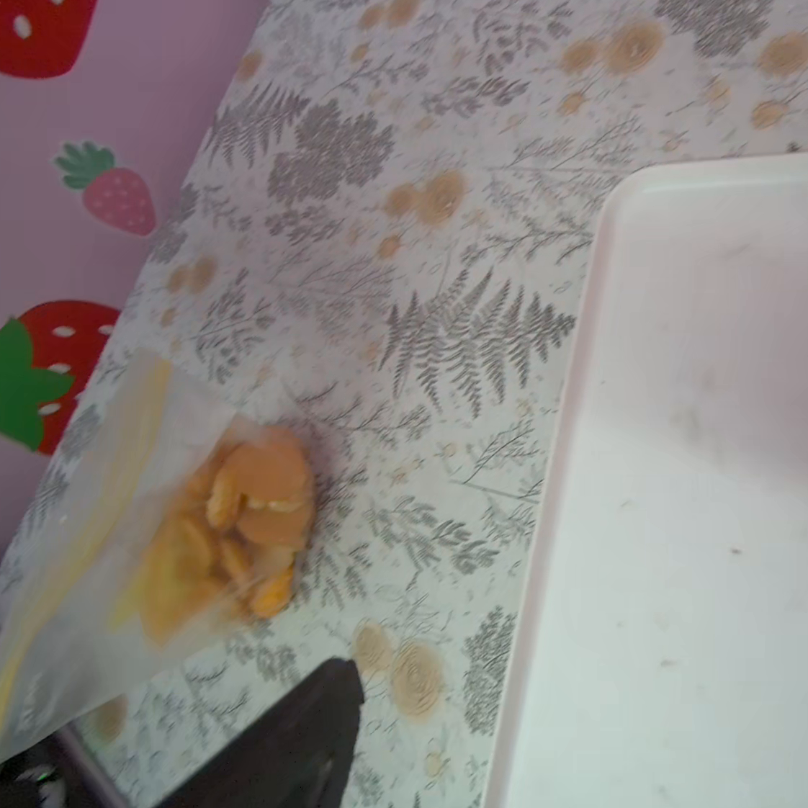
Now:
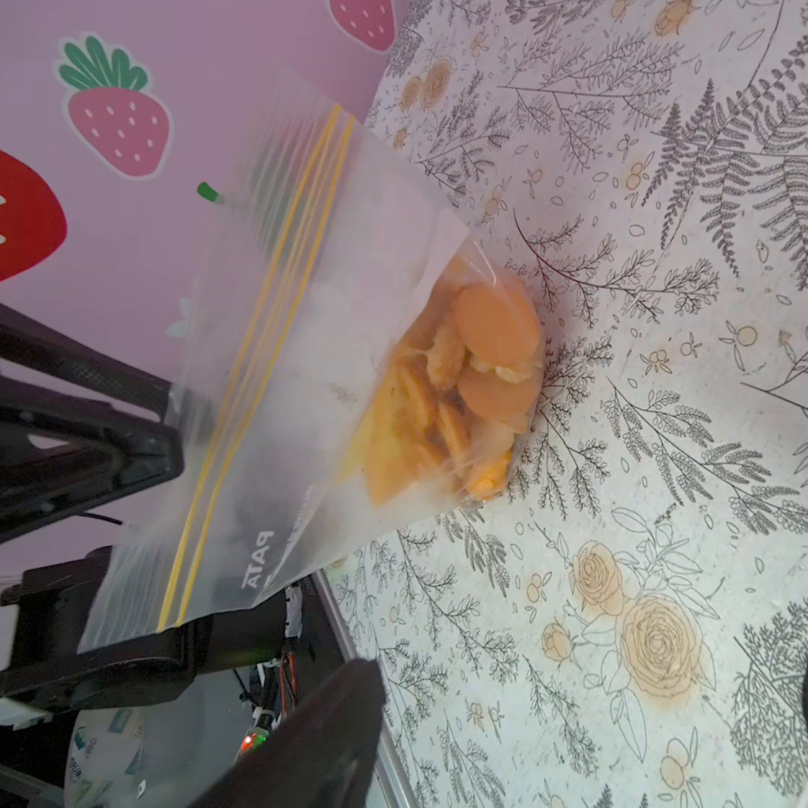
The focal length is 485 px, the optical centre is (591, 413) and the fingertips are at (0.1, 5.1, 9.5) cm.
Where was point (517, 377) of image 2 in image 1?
[290, 507]
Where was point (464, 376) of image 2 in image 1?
[242, 515]
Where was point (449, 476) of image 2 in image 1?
[232, 598]
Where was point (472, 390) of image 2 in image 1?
[250, 525]
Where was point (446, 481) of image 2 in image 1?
[229, 604]
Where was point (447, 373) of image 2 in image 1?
[226, 515]
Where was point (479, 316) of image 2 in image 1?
[250, 466]
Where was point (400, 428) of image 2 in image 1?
[181, 572]
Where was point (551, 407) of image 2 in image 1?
[324, 525]
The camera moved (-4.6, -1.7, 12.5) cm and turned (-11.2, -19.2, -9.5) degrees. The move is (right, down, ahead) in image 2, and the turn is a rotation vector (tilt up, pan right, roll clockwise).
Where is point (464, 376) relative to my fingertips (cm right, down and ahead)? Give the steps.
In image 1: (242, 515)
Lens distortion: small, but non-square pixels can throw off triangulation
Estimated depth ~ 23.4 cm
Right of the camera ~ -6.1 cm
Down from the camera ~ -1.6 cm
Offset = (right, down, depth) - fingertips = (-6.1, -1.6, 23.4) - (0.1, 5.1, 9.5) = (-6.2, -6.7, 13.9) cm
Is that point where the fingertips would close? no
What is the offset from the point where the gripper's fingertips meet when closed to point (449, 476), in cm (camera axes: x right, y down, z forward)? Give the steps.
In image 1: (232, 598)
Lens distortion: small, but non-square pixels can throw off triangulation
Estimated depth ~ 24.4 cm
Right of the camera ~ -7.1 cm
Down from the camera ~ 3.0 cm
Offset = (right, down, depth) - fingertips = (-7.1, 3.0, 24.4) - (0.1, 5.1, 9.5) = (-7.2, -2.1, 14.9) cm
Is that point where the fingertips would close? no
